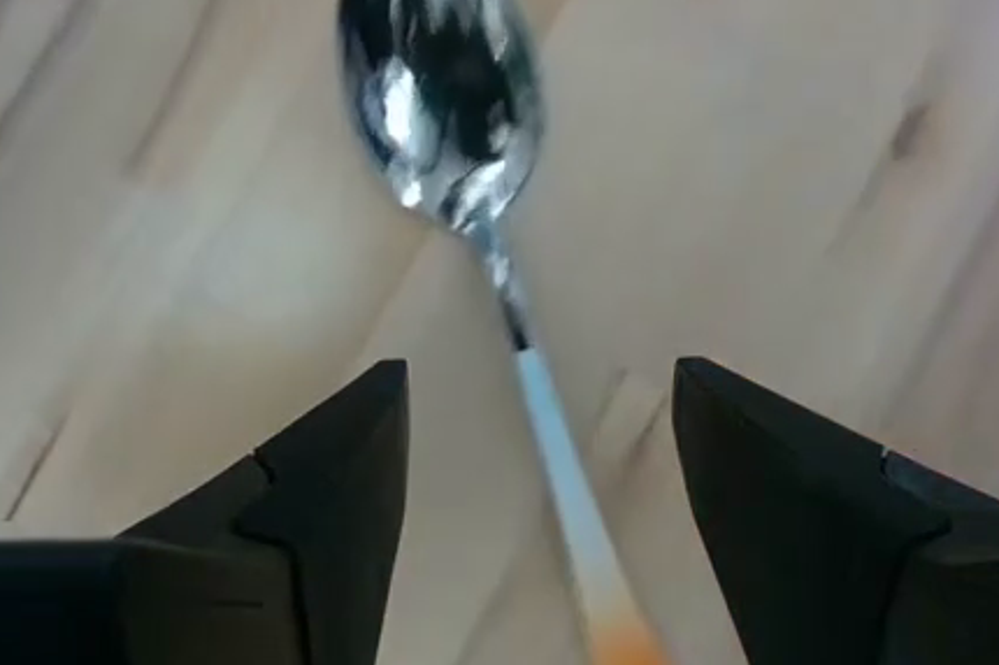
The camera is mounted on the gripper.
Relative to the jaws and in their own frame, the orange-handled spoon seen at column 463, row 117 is 1.2 cm to the left, 3.5 cm up and 3.0 cm forward.
